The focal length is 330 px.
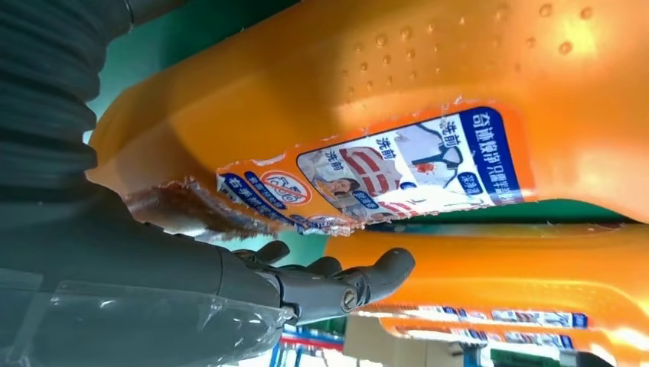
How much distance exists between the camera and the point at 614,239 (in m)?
0.19

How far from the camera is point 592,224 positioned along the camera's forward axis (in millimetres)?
207

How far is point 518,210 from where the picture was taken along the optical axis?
0.732 ft

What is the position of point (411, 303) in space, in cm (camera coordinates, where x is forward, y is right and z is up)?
(24.0, 6.4, -8.4)

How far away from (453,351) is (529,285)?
0.64 meters

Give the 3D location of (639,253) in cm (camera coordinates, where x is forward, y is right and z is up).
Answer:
(17.9, 17.3, -3.6)

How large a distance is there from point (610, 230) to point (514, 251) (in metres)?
0.05

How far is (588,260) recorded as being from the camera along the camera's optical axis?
18.6 cm

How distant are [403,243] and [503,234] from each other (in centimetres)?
6.7

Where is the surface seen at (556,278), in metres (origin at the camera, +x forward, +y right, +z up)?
(0.191, 0.137, -0.054)

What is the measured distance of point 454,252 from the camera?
0.729ft

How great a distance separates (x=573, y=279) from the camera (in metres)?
0.19

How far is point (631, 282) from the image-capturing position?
0.18 meters

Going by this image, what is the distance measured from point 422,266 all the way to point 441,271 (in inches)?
0.50

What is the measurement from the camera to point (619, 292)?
0.18 meters

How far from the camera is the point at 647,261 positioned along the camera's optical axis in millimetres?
176

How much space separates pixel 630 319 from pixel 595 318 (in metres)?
0.01
